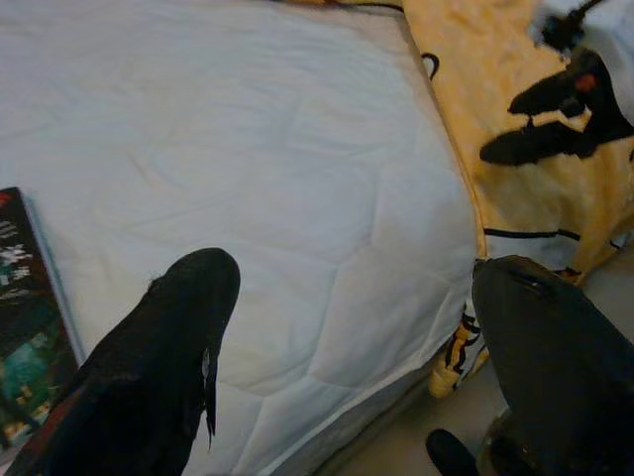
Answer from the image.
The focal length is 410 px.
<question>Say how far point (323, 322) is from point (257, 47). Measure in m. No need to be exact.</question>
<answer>Around 0.35m, point to point.</answer>
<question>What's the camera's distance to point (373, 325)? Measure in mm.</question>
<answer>It's 332mm away.</answer>
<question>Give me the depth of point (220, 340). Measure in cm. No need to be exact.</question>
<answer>Point (220, 340) sits about 9cm away.</answer>
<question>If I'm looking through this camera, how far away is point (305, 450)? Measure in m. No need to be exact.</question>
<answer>Its depth is about 0.35m.</answer>
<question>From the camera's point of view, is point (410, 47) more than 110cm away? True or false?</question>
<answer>False.</answer>
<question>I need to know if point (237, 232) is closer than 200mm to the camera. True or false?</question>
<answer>False.</answer>
